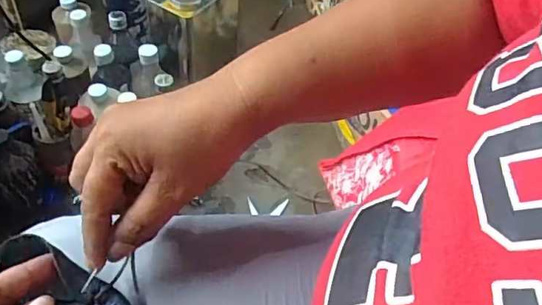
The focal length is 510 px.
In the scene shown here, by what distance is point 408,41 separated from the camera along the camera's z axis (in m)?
0.298

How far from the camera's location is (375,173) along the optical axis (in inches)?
23.26

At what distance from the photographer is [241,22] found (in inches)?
45.79

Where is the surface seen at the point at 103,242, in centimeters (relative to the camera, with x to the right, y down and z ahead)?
(-9.7, 5.2, 29.6)

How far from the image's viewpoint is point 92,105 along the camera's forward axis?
808 millimetres

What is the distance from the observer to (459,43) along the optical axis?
0.979 ft

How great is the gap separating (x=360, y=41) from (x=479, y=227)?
0.154 metres

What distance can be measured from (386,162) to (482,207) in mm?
409

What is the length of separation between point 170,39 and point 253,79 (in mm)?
709

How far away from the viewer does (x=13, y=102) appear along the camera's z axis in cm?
85.4

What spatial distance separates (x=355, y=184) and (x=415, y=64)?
12.61 inches

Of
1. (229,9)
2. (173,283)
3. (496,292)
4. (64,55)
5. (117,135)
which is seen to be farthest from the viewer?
(229,9)

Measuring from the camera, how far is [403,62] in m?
0.302

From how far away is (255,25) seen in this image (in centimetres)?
116.8

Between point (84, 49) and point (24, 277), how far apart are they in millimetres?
752

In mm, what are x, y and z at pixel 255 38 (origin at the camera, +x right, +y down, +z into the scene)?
(-36, -258, 1150)

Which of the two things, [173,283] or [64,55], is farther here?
[64,55]

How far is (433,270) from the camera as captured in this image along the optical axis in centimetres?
17.1

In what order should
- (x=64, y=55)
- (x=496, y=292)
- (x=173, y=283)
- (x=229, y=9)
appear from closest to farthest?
(x=496, y=292) → (x=173, y=283) → (x=64, y=55) → (x=229, y=9)

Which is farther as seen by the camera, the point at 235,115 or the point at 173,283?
the point at 173,283

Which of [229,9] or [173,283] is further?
[229,9]

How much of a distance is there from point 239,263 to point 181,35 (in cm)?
71.0

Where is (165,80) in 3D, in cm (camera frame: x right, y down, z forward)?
(-16.6, -11.4, 79.7)
